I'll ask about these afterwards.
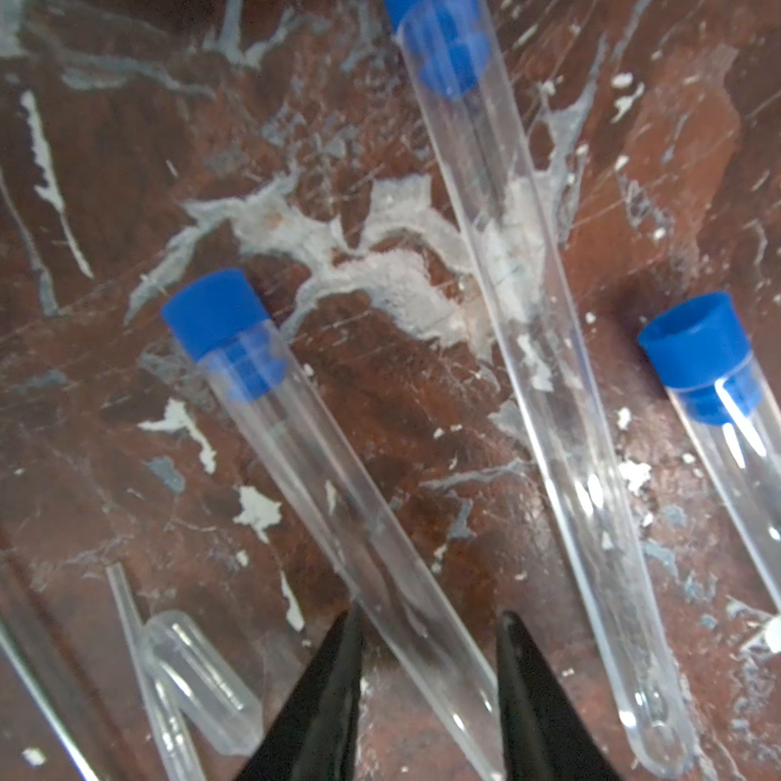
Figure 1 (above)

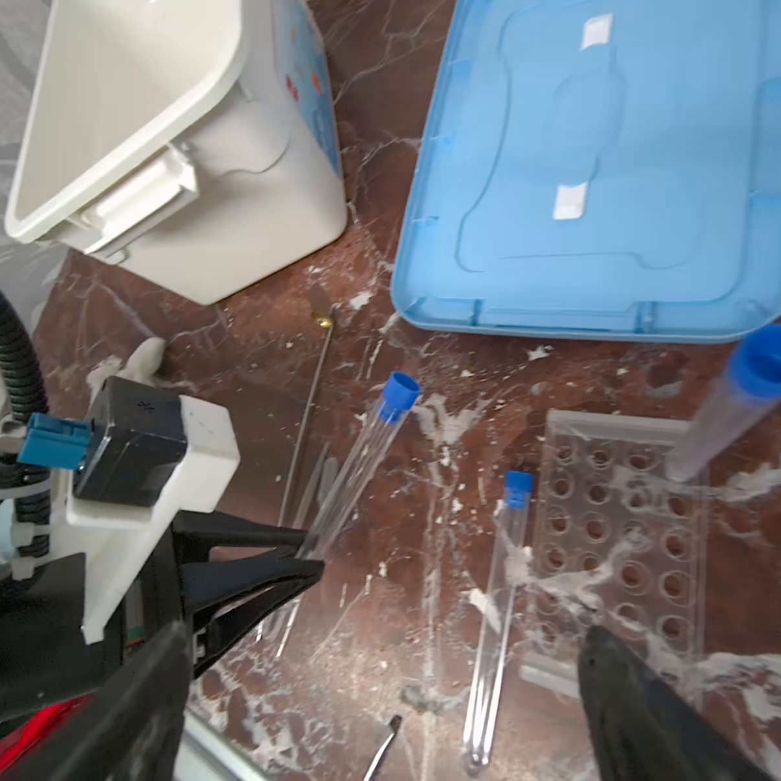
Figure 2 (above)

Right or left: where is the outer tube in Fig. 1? right
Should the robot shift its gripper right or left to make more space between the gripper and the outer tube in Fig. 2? left
